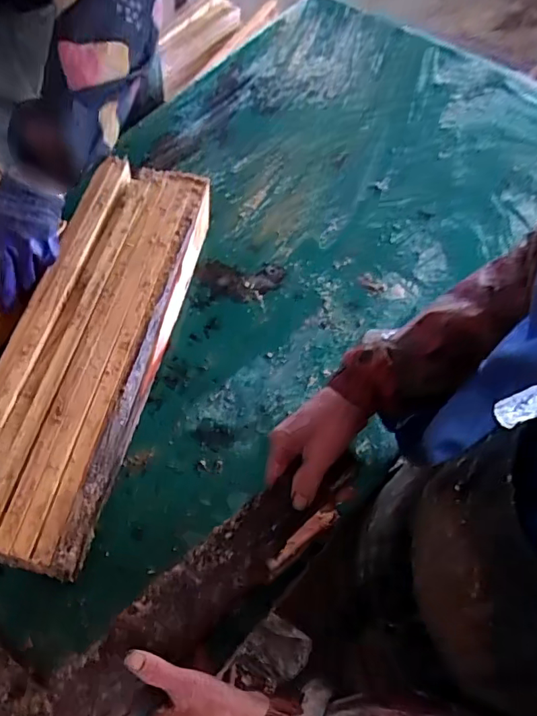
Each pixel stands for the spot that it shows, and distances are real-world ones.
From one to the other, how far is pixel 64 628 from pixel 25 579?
0.07 metres

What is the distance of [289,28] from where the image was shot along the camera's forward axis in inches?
46.06

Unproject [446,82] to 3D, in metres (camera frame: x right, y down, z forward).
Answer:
(0.269, -0.425, 1.084)

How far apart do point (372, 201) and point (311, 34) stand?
452mm

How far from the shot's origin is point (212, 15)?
2.28 m

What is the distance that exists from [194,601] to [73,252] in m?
0.48

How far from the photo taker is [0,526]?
1.445 ft

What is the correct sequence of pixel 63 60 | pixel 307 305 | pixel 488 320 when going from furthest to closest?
pixel 307 305
pixel 63 60
pixel 488 320

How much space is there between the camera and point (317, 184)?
0.91 m

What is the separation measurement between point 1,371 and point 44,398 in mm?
66

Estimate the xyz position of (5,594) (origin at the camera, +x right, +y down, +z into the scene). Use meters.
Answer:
(-0.286, 0.255, 0.462)

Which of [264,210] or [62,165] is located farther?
[264,210]

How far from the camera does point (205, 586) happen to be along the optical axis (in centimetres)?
43.6

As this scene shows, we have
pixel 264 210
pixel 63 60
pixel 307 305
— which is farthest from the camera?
pixel 264 210

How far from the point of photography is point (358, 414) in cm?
49.8

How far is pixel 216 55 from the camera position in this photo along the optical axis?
2.31 m

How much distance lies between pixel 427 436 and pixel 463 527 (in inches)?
4.93

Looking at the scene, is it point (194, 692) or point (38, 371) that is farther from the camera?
point (38, 371)

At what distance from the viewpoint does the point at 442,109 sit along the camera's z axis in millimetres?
1043

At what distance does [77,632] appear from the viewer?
445 millimetres

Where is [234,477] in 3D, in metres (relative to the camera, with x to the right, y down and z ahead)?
(-0.042, 0.143, 0.583)

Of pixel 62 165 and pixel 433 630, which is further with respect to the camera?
pixel 62 165

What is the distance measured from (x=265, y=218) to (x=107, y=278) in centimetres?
29.3
